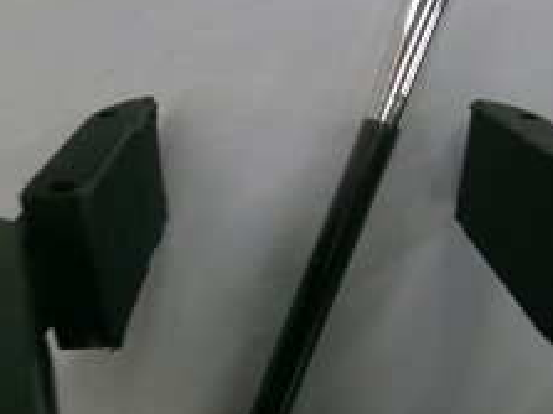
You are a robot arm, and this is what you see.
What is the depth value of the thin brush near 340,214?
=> That's 10.7 cm.
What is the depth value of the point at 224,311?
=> That's 11.2 cm.
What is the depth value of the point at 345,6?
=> That's 10.5 cm.
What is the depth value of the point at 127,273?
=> That's 8.2 cm.
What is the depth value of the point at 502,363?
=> That's 11.4 cm.
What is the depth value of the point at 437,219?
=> That's 11.0 cm.
